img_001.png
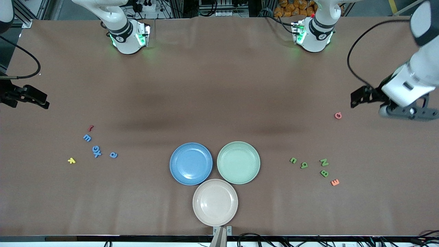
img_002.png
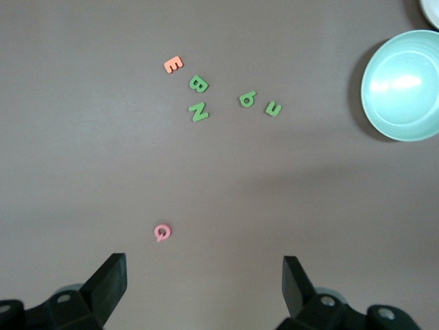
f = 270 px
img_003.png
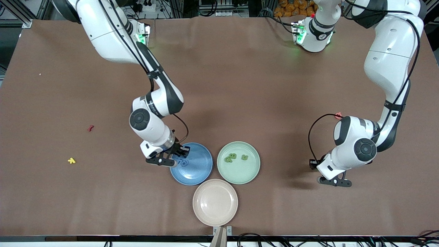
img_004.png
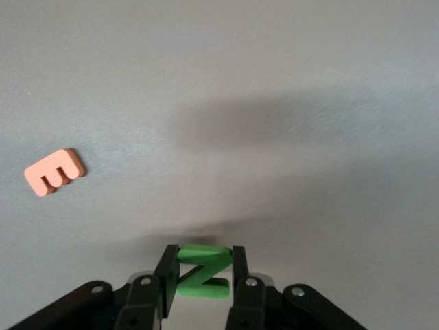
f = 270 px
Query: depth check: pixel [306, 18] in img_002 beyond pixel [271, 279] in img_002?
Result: Nope.
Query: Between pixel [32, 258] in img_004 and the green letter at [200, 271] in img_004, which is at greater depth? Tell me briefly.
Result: Farther: pixel [32, 258] in img_004
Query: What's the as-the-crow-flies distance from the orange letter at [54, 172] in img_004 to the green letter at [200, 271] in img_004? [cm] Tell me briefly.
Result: I'd say 10.9 cm.
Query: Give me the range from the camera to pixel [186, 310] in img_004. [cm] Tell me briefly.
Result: Estimated at 18.5 cm.
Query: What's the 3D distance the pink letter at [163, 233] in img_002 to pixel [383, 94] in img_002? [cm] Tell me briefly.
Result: It's about 52.2 cm.
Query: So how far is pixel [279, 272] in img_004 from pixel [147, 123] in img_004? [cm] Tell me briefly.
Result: roughly 13.4 cm
